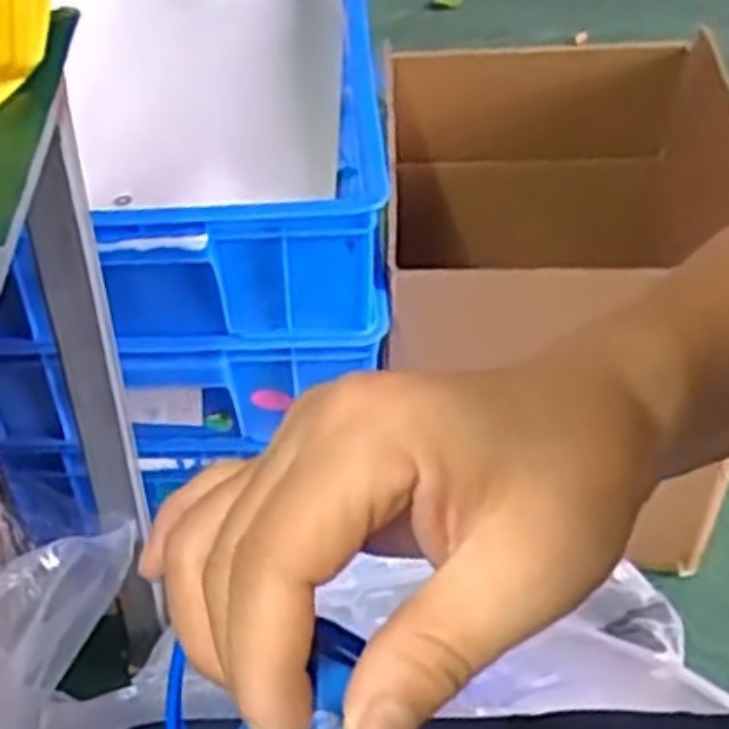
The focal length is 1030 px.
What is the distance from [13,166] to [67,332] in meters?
0.297

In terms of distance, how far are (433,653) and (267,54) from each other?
1.189 meters

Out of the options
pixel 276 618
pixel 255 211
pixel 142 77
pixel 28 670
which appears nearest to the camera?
pixel 276 618

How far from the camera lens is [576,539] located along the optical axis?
0.217 m

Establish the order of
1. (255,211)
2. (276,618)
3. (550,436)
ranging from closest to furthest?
1. (276,618)
2. (550,436)
3. (255,211)

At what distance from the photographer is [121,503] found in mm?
951

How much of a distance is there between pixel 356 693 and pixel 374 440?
51mm

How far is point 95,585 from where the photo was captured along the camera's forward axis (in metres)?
0.944

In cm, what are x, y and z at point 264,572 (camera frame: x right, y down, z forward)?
(-2.0, 4.1, 20.1)

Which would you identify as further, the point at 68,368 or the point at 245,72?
the point at 245,72

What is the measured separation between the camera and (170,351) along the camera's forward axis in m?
0.924

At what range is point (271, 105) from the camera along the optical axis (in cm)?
135.6

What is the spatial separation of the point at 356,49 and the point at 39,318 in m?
0.414

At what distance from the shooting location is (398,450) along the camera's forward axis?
0.205 meters

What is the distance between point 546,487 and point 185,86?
45.67 inches

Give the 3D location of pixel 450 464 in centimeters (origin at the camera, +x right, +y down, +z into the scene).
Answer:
(1.7, 2.0, 21.0)

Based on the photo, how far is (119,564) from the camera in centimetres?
93.8

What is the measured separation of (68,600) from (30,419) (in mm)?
197

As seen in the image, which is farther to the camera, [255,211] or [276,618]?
[255,211]

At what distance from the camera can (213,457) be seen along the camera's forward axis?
1.017 metres

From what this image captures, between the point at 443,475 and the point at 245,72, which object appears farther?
the point at 245,72

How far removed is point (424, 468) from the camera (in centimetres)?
20.8

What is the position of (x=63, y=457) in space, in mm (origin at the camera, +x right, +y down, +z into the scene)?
(-309, 96, 1027)
